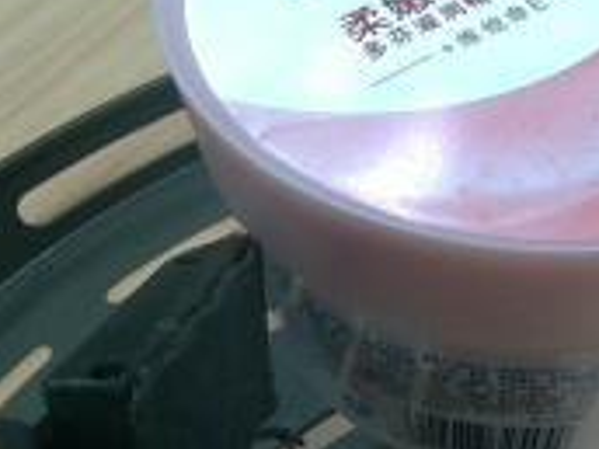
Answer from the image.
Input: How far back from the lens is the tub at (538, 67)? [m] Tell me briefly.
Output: The tub at (538, 67) sits 0.073 m from the camera.
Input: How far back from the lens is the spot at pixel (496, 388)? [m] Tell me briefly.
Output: The spot at pixel (496, 388) sits 0.081 m from the camera.
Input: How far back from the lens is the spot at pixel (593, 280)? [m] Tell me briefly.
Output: The spot at pixel (593, 280) sits 0.063 m from the camera.
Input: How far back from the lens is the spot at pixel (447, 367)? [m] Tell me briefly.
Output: The spot at pixel (447, 367) sits 0.081 m from the camera.
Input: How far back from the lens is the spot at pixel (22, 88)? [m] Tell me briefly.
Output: The spot at pixel (22, 88) sits 0.323 m from the camera.
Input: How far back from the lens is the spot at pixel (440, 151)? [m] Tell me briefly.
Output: The spot at pixel (440, 151) sits 0.070 m from the camera.
